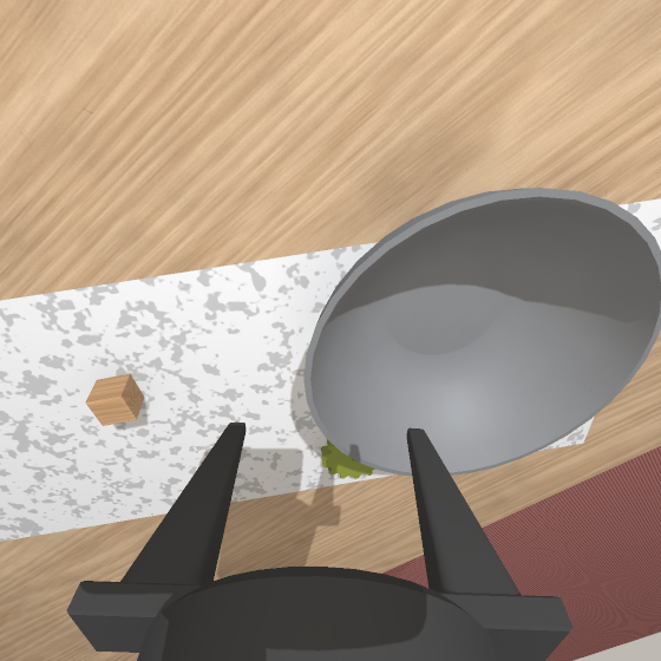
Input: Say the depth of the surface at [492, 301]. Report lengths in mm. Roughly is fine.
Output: 233
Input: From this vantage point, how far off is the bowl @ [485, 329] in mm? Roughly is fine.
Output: 245
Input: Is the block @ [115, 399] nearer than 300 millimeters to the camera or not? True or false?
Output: True
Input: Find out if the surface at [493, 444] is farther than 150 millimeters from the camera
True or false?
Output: True
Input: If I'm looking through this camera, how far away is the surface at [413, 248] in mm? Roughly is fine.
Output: 204
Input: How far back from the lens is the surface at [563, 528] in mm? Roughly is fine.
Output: 1935
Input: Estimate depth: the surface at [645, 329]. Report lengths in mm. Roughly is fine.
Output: 193
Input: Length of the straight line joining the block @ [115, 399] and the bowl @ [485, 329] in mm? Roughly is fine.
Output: 214
